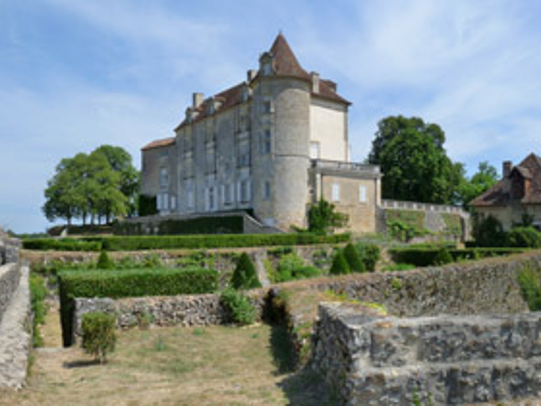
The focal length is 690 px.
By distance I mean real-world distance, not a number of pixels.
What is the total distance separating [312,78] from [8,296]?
1411 inches

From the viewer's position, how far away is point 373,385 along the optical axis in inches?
252

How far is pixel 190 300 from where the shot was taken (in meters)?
13.7

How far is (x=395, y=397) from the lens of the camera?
21.2 ft

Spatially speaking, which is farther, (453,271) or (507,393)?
(453,271)

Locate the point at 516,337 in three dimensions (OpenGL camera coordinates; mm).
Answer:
(2346, -1299, -7065)

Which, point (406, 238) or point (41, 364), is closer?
point (41, 364)

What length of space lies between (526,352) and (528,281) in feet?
60.2

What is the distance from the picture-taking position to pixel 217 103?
50502 millimetres

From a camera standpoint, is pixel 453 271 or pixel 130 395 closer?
pixel 130 395

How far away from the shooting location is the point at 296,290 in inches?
556

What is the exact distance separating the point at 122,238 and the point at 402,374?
71.4 ft

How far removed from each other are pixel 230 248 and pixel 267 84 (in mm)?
16716

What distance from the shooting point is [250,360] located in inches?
422

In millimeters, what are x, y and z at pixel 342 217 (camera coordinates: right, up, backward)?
(4277, -878, -43268)

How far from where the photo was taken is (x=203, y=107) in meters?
52.2

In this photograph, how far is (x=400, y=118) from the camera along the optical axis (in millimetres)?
55573

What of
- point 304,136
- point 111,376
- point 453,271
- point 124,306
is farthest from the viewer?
point 304,136

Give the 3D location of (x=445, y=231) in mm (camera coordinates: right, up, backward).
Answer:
(11116, -1807, -46719)

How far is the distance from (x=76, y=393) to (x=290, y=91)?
35.7 m

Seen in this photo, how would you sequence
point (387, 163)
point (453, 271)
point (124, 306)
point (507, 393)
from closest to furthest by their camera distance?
point (507, 393) → point (124, 306) → point (453, 271) → point (387, 163)

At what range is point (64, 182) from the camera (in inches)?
2143

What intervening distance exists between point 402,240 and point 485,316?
122 feet
